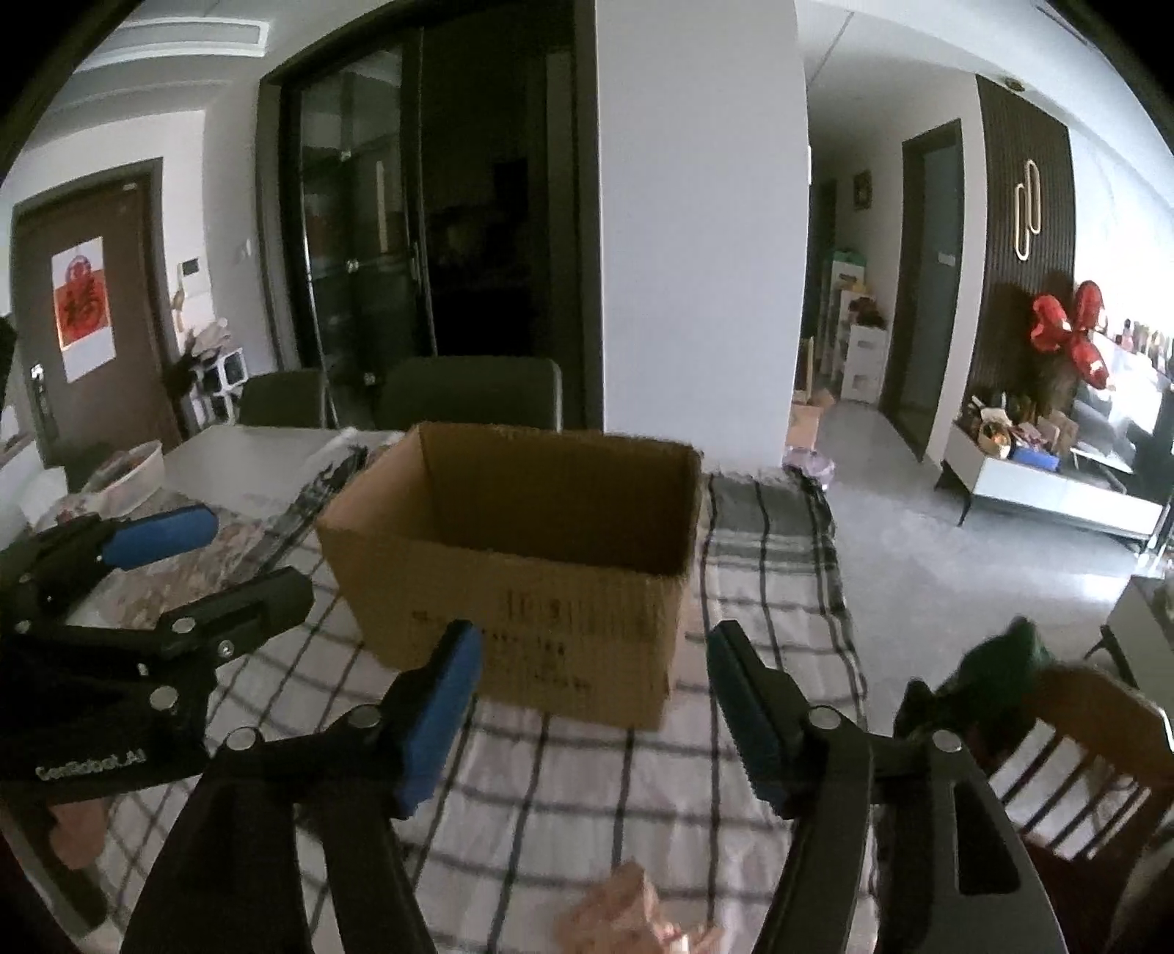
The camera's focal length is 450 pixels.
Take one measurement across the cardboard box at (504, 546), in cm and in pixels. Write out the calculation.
Real size ≈ 20.0 cm
Edges: (485, 695), (520, 428)
Size in the image = √((520 − 485)² + (695 − 428)²) = 269 px
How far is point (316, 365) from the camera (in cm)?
173.9
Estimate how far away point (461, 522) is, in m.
0.401
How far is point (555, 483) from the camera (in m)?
0.355
